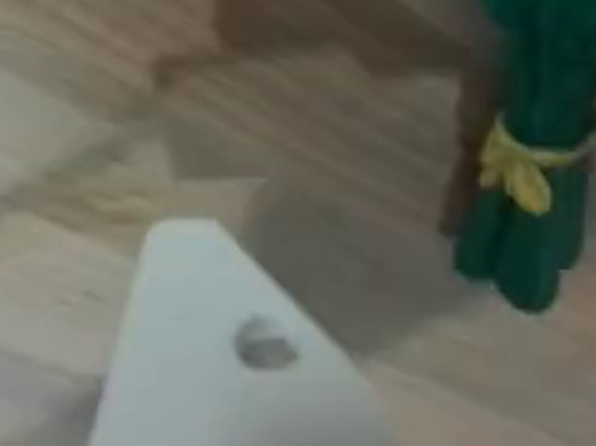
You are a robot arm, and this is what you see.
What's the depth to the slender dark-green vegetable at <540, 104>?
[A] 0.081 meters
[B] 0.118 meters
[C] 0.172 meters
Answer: C
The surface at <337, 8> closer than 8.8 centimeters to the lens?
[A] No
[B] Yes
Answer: A
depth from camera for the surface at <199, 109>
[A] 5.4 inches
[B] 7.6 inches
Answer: B
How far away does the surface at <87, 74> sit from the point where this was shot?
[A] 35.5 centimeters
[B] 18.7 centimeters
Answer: B
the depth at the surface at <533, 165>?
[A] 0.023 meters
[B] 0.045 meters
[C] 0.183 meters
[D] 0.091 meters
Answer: C
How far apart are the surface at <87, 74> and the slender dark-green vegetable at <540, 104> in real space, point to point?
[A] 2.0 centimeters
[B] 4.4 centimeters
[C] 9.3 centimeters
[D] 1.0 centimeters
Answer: C
